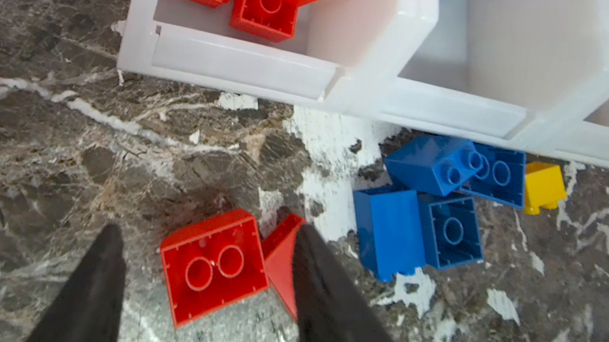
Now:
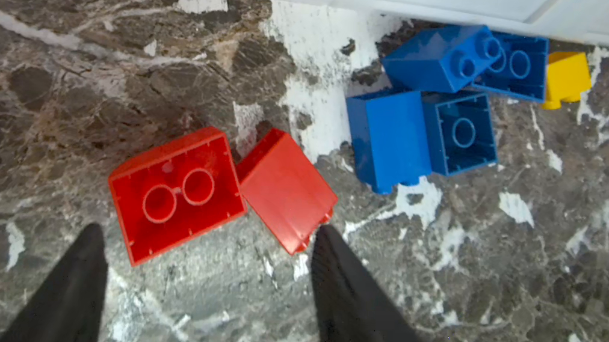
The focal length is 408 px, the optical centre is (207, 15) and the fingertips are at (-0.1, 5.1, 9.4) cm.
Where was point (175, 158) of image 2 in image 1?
[213, 235]
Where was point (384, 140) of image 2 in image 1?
[385, 232]
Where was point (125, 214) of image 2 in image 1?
[171, 281]
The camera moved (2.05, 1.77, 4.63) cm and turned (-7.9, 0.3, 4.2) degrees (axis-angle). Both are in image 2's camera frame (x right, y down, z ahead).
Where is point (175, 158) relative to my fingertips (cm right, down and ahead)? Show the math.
Match in image 1: (213, 235)
Lens distortion: small
Corrected for the turn = (213, 235) rotated by (7.9, -0.3, -4.2) degrees = (224, 166)
Shift in x = 224 − 175 = 49 px
Pixels from centre = 224 − 207 = 17 px
Depth = (focal length × move right − pixels from centre × move ahead) / shift = (408 × 2.05 − 17 × 4.63) / 49 = (836.4 − 78.71) / 49 = 757.69 / 49 = 15.5 cm
Right of the camera ≈ -1.2 cm
Down from the camera ≈ 5.0 cm
From the fingertips = (right, down, depth) − fingertips = (-1.2, 5.0, 15.5) − (-0.1, 5.1, 9.4) = (-1.1, -0.1, 6.1) cm
If I closed now, would that point be between the fingertips? no
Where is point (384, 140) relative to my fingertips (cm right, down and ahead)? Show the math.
Match in image 1: (385, 232)
Lens distortion: small, but non-square pixels can throw off triangulation
Depth by eye ≈ 19.0 cm
Right of the camera ≈ 8.3 cm
Down from the camera ≈ 5.5 cm
From the fingertips = (right, down, depth) − fingertips = (8.3, 5.5, 19.0) − (-0.1, 5.1, 9.4) = (8.4, 0.4, 9.6) cm
If I closed now, would that point be between the fingertips? no
